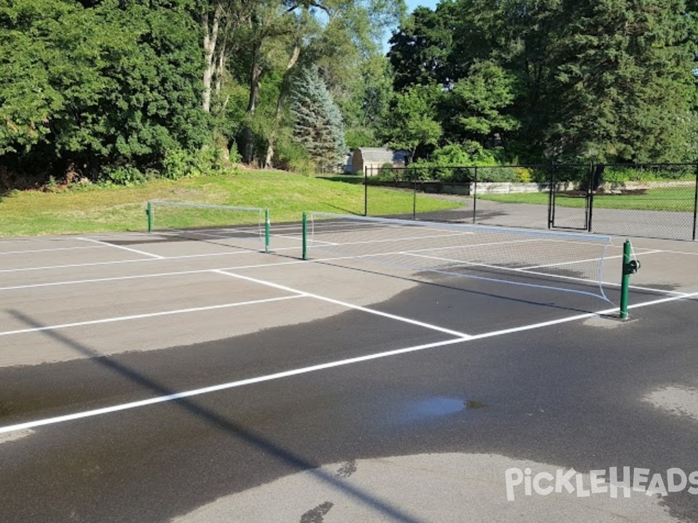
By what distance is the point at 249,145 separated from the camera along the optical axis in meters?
48.3

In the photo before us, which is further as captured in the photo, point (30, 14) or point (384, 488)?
point (30, 14)

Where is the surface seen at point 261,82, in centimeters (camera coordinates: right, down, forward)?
(-908, -1866, 6359)

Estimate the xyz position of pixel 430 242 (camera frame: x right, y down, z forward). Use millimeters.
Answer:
(2582, -609, 19276)

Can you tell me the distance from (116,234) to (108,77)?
12.1 metres

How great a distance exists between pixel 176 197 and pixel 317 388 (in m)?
25.9

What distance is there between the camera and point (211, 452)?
4.61 m

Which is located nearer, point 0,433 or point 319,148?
point 0,433

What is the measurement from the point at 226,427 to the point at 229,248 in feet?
41.7

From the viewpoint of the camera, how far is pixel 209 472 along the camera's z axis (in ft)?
14.0

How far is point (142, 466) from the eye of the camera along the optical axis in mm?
4373

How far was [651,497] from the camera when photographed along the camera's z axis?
3968 millimetres

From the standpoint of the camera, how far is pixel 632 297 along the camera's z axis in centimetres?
1046

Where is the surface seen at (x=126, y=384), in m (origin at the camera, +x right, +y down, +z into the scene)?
(-2.25, 1.25, 6.16)

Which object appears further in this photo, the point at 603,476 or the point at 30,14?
the point at 30,14

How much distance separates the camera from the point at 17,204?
27.5 m

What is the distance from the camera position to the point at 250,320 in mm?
8901

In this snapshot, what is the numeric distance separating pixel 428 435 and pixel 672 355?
389 cm

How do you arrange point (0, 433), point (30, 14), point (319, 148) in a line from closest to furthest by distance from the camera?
point (0, 433), point (30, 14), point (319, 148)

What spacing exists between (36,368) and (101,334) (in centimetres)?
144

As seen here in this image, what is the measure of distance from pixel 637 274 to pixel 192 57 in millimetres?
29599

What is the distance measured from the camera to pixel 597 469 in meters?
4.34

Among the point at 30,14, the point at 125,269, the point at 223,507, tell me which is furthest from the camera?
the point at 30,14
